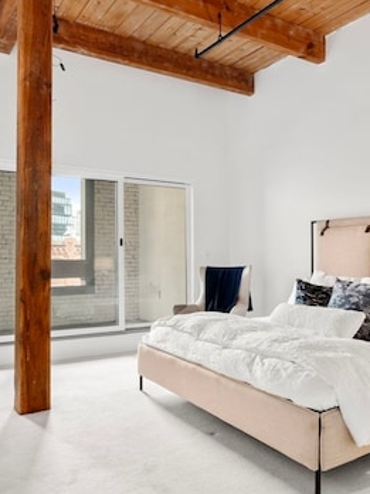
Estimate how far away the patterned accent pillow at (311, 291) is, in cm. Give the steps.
Edge pixels: (294, 290), (330, 299)
Actual span ≈ 30.2 cm
Span in the image = √((330 − 294)² + (299 − 290)²) = 37 px
Focal length ≈ 450 px
Depth = focal length × actual span ÷ span in the image = 450 × 30.2 ÷ 37 = 367.3 cm
